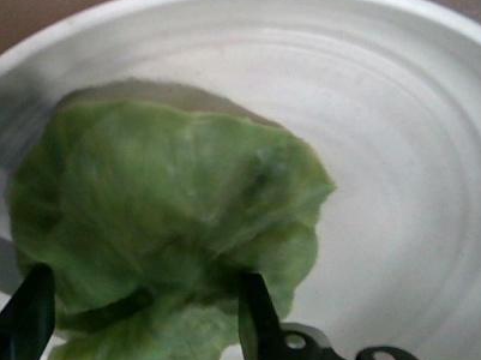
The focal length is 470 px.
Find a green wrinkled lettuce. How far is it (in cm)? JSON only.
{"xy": [161, 199], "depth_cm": 11.9}
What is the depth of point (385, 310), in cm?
16.3
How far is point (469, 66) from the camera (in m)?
0.106
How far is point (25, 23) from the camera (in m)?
0.110
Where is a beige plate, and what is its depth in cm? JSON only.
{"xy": [460, 199], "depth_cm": 13.8}
